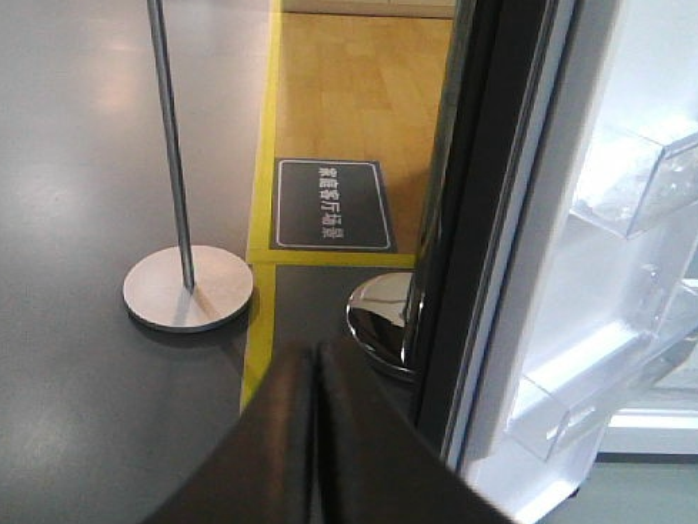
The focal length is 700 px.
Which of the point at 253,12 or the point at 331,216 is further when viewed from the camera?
the point at 253,12

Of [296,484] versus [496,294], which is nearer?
[296,484]

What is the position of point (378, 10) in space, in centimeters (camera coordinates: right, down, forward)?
(13.7, -114.7, 317.1)

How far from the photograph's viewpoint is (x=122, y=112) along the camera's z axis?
7.223 ft

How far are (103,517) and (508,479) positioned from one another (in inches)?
24.11

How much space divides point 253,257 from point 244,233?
10.0cm

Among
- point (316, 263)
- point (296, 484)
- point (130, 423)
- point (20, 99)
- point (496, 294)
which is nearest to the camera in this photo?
point (296, 484)

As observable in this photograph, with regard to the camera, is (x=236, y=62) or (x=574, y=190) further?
(x=236, y=62)

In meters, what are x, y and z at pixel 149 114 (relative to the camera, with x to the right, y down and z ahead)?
(-0.638, -0.468, 2.203)

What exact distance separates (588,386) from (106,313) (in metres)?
1.020

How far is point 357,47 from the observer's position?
2798 millimetres

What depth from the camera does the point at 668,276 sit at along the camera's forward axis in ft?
2.811

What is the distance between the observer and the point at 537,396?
76.3 cm

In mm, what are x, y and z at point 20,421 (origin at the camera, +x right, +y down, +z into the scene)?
(-570, 277, 1232)

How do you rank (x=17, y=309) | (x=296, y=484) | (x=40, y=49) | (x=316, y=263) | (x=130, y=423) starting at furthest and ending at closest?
1. (x=40, y=49)
2. (x=316, y=263)
3. (x=17, y=309)
4. (x=130, y=423)
5. (x=296, y=484)

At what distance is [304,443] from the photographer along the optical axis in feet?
0.286

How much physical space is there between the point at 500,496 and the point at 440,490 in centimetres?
92.6

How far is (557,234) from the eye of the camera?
591 millimetres

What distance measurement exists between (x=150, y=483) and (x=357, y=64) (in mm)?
1896

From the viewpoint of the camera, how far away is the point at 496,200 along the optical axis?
59.2cm

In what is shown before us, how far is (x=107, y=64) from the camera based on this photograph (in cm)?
249.5

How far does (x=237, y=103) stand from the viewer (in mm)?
2321

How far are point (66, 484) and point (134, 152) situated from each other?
1111mm
